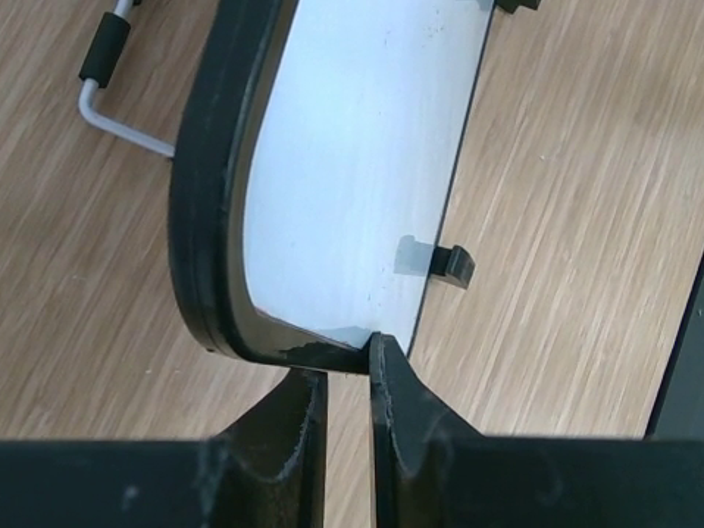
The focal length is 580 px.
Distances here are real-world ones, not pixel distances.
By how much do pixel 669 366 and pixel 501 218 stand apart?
16.4 centimetres

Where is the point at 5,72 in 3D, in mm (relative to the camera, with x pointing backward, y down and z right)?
(-211, -69, -126)

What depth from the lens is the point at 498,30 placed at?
30.4cm

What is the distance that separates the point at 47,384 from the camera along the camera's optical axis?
0.706ft

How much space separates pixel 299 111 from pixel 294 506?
45mm

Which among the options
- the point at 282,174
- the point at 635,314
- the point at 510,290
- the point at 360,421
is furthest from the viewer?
the point at 635,314

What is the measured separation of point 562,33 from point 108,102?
0.797 feet

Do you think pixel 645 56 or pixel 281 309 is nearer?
pixel 281 309

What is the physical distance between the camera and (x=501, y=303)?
0.996ft

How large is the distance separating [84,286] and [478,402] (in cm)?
19.4

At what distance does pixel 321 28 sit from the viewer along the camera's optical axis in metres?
0.073

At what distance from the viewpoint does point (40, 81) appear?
215 mm

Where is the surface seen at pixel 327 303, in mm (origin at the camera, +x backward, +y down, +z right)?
(-101, 7, -4)

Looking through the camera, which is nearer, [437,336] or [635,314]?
[437,336]

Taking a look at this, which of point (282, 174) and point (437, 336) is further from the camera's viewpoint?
point (437, 336)

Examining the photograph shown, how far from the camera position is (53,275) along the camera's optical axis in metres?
0.216

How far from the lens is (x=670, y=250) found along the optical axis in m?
0.360

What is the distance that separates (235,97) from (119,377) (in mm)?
199

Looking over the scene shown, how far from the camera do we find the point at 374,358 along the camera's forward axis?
0.121 metres

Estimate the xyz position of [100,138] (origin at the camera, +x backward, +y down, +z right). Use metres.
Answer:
(-0.224, -0.048, -0.097)

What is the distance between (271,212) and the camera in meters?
0.069

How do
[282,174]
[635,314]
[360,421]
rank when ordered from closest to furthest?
[282,174]
[360,421]
[635,314]

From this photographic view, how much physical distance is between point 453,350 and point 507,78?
14.7 cm
